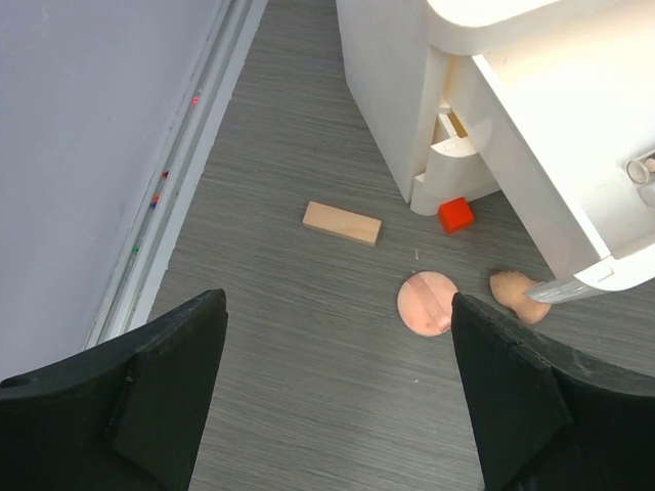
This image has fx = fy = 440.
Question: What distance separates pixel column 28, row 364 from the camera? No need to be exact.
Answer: 42 cm

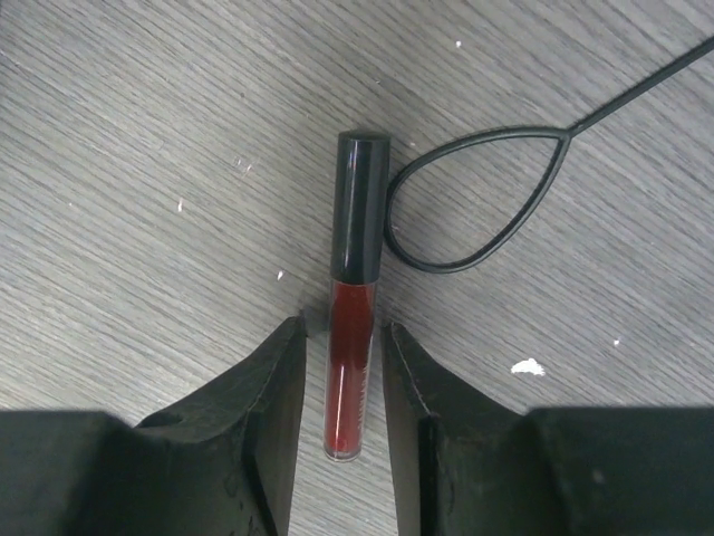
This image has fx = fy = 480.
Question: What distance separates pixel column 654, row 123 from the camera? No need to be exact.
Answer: 12 cm

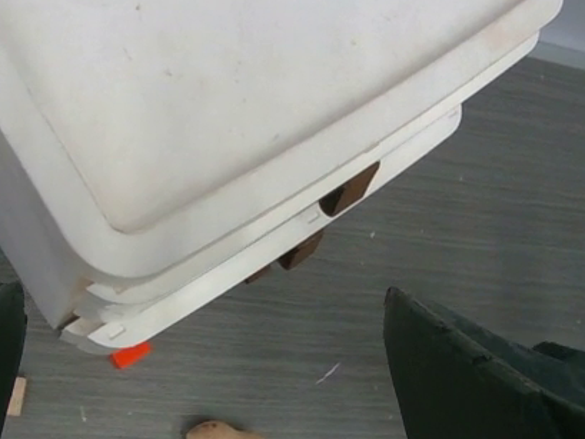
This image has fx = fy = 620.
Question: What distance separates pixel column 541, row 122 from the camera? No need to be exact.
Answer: 64 cm

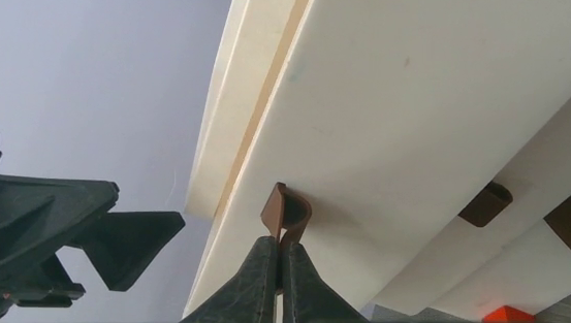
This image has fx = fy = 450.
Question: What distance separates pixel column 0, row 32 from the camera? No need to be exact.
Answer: 59 cm

